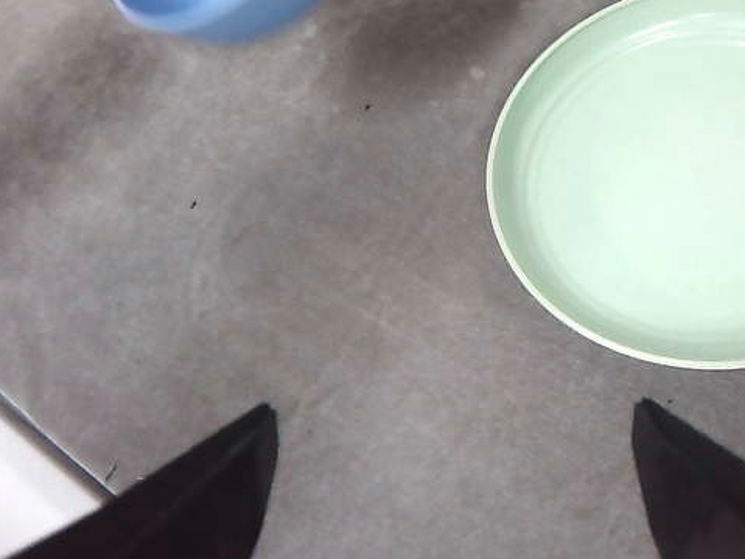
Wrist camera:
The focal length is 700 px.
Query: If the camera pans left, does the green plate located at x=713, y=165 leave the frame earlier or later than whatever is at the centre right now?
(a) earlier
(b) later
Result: a
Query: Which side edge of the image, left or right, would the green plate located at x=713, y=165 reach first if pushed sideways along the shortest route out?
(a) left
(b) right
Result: b
